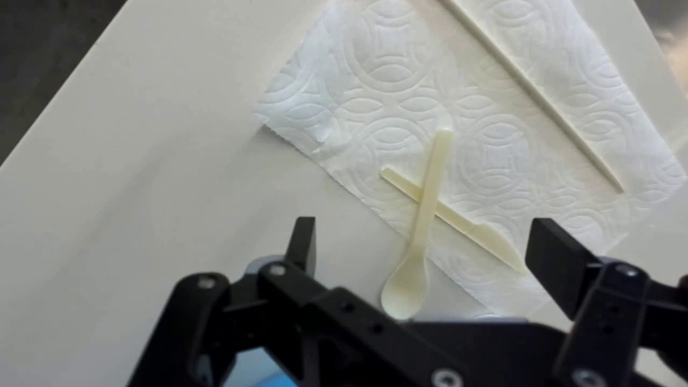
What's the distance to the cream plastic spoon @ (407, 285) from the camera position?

~30.1 centimetres.

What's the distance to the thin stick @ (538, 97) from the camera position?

~25.7 centimetres.

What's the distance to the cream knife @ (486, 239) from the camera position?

~29.4 centimetres.

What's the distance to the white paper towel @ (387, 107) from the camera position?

~24.7 centimetres.

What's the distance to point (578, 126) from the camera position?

~26.9 centimetres.

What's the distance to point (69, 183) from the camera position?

~23.9 centimetres.

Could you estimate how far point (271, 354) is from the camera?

~11.5 centimetres.

